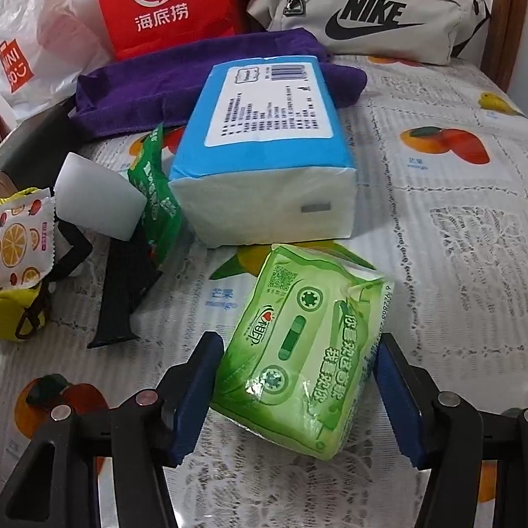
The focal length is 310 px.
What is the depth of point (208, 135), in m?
0.144
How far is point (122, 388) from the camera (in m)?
0.126
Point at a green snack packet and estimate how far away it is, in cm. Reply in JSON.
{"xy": [298, 360], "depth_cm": 9.7}
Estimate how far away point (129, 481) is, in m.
0.043
